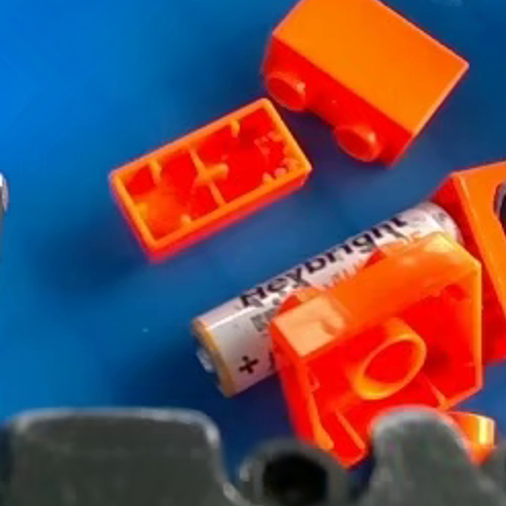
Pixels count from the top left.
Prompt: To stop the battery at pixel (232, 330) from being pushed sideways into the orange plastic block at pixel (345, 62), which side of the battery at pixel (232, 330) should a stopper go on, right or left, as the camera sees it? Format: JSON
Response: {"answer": "right"}

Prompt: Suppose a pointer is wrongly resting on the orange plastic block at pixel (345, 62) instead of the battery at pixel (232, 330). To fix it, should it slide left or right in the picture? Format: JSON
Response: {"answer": "left"}

